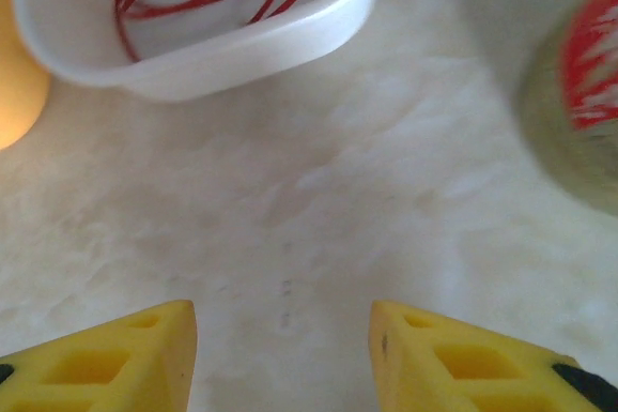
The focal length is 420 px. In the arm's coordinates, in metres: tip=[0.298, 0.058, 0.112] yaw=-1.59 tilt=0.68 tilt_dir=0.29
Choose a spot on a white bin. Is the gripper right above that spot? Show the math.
White bin: at (259, 51)
Where the gripper would land: (336, 282)
Error right in the picture ≈ -0.023 m
Error up in the picture ≈ 0.094 m
Picture right, in the arm's axes = (cos(yaw), sin(yaw)) = (cos(-1.59), sin(-1.59)) = (-0.019, -1.000)
Picture up, in the arm's axes = (-sin(yaw), cos(yaw)) = (1.000, -0.019)
Move = error right × picture right + error up × picture up = -0.023 × (-0.019, -1.000) + 0.094 × (1.000, -0.019) = (0.094, 0.021) m
New position = tip + move = (0.298, 0.058) + (0.094, 0.021) = (0.392, 0.079) m
Length of the move = √(0.094² + 0.021²) = 0.096 m
Lined up (within 0.02 m)? 0.096 ≥ 0.02, so no
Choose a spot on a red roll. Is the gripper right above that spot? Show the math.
Red roll: at (585, 84)
Where the gripper would land: (336, 282)
Error right in the picture ≈ 0.095 m
Error up in the picture ≈ 0.073 m
Picture right, in the arm's axes = (cos(yaw), sin(yaw)) = (cos(-1.59), sin(-1.59)) = (-0.019, -1.000)
Picture up, in the arm's axes = (-sin(yaw), cos(yaw)) = (1.000, -0.019)
Move = error right × picture right + error up × picture up = 0.095 × (-0.019, -1.000) + 0.073 × (1.000, -0.019) = (0.071, -0.096) m
New position = tip + move = (0.298, 0.058) + (0.071, -0.096) = (0.369, -0.038) m
Length of the move = √(0.071² + (-0.096)²) = 0.119 m
Lined up (within 0.02 m)? 0.119 ≥ 0.02, so no
